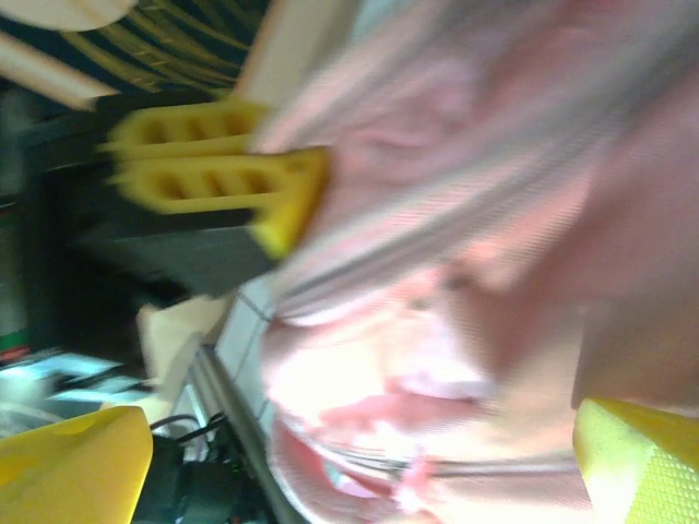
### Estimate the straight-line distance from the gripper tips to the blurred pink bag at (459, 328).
3.4 centimetres

